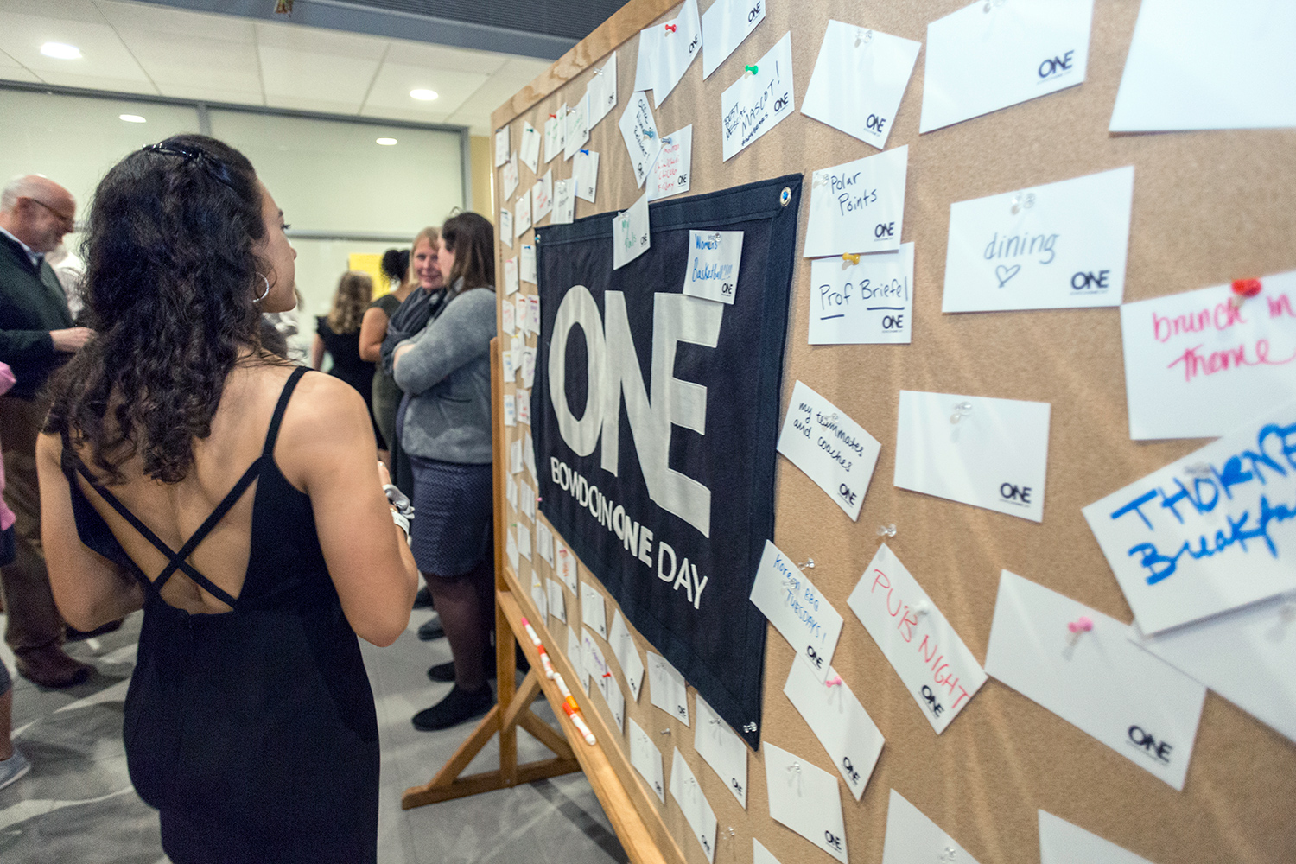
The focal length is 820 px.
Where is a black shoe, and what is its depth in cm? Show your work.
Position in the image: (455, 708)
Endpoints: (414, 726), (494, 695)
Size in the image = sqrt((494 - 414)^2 + (726 - 695)^2) = 86 px
Real size: about 24.9 cm
Distance = focal length * real size / size in the image = 820 * 24.9 / 86 = 237.4 cm
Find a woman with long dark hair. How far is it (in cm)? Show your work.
Position in the image: (455, 457)
Endpoints: (455, 217), (455, 721)
Size in the image = 721 - 217 = 504 px
Real size: about 136.0 cm
Distance = focal length * real size / size in the image = 820 * 136.0 / 504 = 221.3 cm
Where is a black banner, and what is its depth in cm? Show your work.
Position in the image: (668, 428)
Endpoints: (656, 206), (753, 746)
Size in the image = sqrt((753 - 656)^2 + (746 - 206)^2) = 549 px
Real size: about 73.3 cm
Distance = focal length * real size / size in the image = 820 * 73.3 / 549 = 109.5 cm
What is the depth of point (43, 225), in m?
2.40
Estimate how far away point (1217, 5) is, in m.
0.58
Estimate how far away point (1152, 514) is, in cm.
62.1
